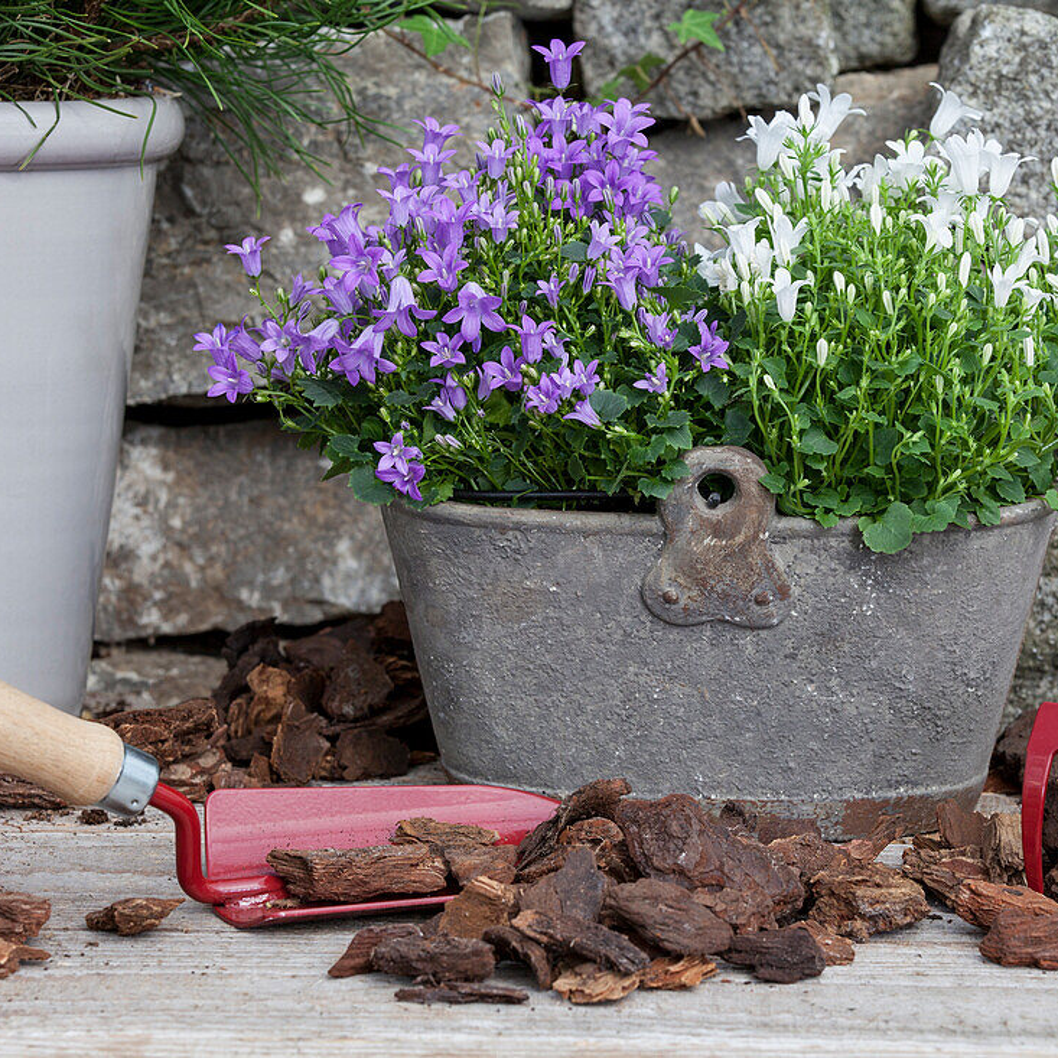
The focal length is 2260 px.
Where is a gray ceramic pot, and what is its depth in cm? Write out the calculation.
Location: (719, 648)
Edge pixels: (410, 625), (1011, 667)
Apparent size = √((1011 − 410)² + (667 − 625)²) = 602 px
Physical size ≈ 24.1 cm
Distance from the camera = focal length × physical size ÷ apparent size = 2260 × 24.1 ÷ 602 = 90.5 cm
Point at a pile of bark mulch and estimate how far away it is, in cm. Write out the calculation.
Location: (614, 899)
Edge pixels: (293, 895), (923, 895)
Apparent size = 923 − 293 = 630 px
Physical size ≈ 22.8 cm
Distance from the camera = focal length × physical size ÷ apparent size = 2260 × 22.8 ÷ 630 = 81.8 cm
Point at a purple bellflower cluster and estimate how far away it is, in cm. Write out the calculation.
Location: (484, 309)
Edge pixels: (212, 394), (666, 227)
Apparent size = √((666 − 212)² + (394 − 227)²) = 484 px
Physical size ≈ 19.1 cm
Distance from the camera = focal length × physical size ÷ apparent size = 2260 × 19.1 ÷ 484 = 89.2 cm
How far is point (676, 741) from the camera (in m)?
0.906
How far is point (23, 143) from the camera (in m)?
0.947
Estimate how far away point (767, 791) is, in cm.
91.1
